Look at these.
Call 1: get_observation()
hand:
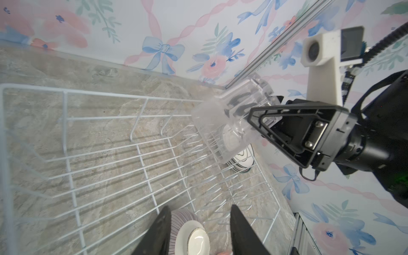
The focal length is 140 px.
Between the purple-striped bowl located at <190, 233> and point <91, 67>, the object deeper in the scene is point <91, 67>.
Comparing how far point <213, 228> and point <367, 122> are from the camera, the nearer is point <367, 122>.
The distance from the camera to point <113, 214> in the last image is 25 cm.
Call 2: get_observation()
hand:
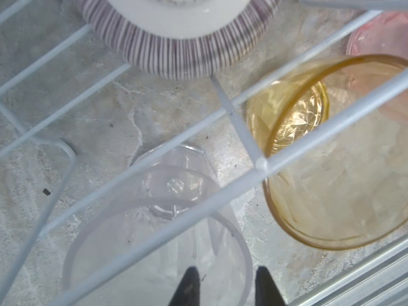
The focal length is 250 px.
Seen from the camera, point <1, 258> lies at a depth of 22 cm.
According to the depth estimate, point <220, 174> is 20 cm from the camera.
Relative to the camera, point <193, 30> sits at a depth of 10 cm.
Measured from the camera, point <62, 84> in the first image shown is 28 cm away.
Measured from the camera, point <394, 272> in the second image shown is 25 cm away.
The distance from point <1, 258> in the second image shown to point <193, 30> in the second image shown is 23 cm.
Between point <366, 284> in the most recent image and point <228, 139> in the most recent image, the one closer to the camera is point <228, 139> in the most recent image.
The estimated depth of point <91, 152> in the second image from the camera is 19 cm.
